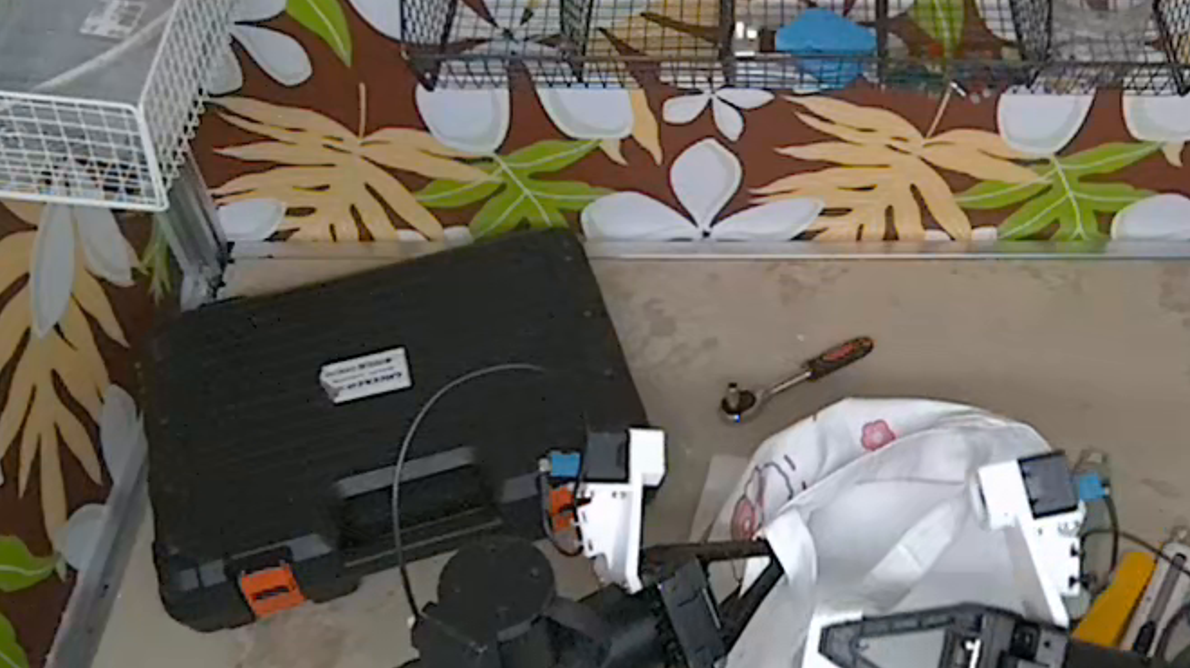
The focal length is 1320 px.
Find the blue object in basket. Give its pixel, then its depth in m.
(820, 40), 0.946 m
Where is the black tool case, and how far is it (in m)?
(358, 421), 1.027 m
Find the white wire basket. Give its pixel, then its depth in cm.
(51, 18), 86.2 cm
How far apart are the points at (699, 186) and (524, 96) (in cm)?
18.1
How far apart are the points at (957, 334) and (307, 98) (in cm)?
59.5
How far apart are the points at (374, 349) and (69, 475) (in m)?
0.260
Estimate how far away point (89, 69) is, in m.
0.832
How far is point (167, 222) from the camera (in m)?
1.210
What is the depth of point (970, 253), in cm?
126.8
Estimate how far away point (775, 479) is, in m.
0.836
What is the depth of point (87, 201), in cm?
81.3
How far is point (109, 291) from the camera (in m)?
1.104
